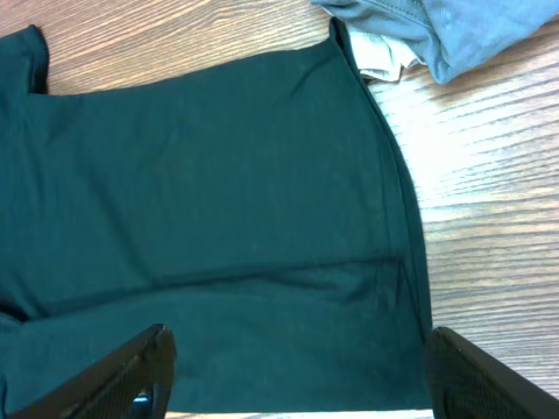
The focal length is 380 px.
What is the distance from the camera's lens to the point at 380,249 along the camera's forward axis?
0.313 m

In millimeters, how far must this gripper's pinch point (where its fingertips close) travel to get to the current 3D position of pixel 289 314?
252

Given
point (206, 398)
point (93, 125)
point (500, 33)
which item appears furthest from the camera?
point (93, 125)

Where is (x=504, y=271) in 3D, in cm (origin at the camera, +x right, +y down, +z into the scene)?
(17.5, 4.8, 28.3)

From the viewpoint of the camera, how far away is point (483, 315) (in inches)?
11.37

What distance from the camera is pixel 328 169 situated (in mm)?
325

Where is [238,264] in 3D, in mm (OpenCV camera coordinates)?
(-38, 52, 355)

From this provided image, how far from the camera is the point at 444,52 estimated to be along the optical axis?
0.229 meters

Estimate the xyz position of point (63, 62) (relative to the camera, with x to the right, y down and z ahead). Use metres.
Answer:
(-0.235, -0.161, 0.420)

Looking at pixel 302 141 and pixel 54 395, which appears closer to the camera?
pixel 54 395

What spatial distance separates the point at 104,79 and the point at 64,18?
89 mm

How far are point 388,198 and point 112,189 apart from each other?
0.909 ft

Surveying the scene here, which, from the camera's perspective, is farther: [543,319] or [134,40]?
[134,40]

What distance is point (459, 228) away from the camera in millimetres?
293

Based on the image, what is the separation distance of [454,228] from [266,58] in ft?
0.719

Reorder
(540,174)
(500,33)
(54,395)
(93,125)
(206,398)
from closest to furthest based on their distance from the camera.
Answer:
(54,395) < (500,33) < (540,174) < (206,398) < (93,125)

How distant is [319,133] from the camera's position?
0.326 meters

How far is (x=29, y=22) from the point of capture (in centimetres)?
43.4

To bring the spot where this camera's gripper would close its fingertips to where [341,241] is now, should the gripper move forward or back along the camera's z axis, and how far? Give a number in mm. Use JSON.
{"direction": "forward", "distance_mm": 228}

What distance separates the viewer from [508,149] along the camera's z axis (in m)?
0.279

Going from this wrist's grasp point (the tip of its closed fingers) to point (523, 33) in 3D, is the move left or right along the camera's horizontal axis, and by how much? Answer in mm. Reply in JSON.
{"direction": "right", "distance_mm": 142}

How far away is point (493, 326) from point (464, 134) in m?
0.153

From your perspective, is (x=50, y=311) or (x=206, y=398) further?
(x=50, y=311)

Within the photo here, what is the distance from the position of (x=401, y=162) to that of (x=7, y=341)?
0.456 meters

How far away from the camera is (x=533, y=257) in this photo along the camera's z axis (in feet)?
0.905

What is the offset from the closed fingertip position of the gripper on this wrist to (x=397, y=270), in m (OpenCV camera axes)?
(0.094, 0.016, 0.214)

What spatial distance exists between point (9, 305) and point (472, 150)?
50.1 centimetres
